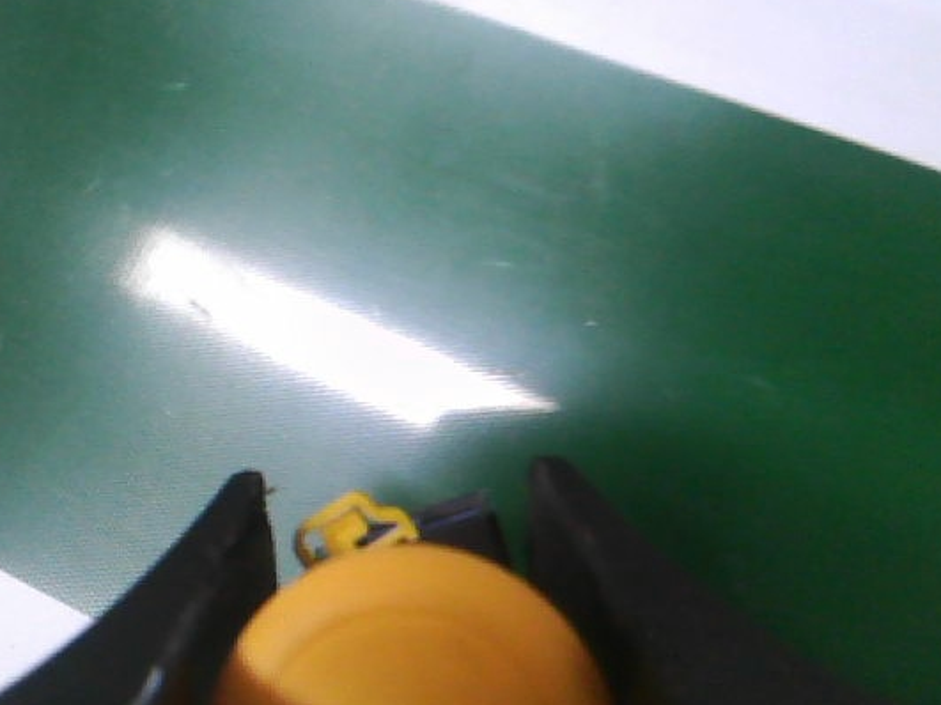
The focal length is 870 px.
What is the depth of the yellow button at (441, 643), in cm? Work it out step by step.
Actual size ≈ 3.2 cm
Endpoints: (240, 643), (580, 643)
Size in the image = 580 - 240 = 340 px
Distance = focal length * actual size / size in the image = 870 * 3.2 / 340 = 8.2 cm
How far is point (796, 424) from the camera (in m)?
0.169
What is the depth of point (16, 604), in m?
0.257
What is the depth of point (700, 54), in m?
0.256
